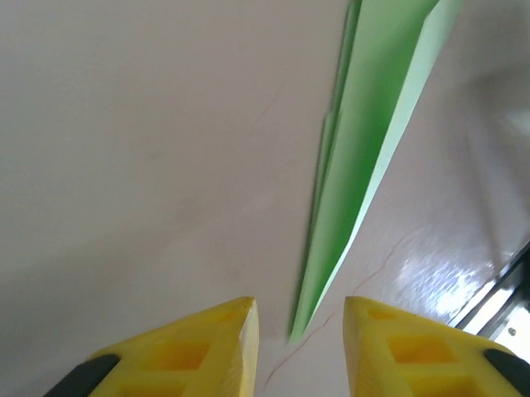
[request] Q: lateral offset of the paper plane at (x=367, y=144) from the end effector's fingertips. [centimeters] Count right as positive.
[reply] 3.1
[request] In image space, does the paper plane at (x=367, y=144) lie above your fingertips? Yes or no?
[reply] Yes.
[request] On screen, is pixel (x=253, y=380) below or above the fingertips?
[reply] Below.
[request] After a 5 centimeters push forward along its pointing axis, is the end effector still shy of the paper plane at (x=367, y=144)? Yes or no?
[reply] Yes.
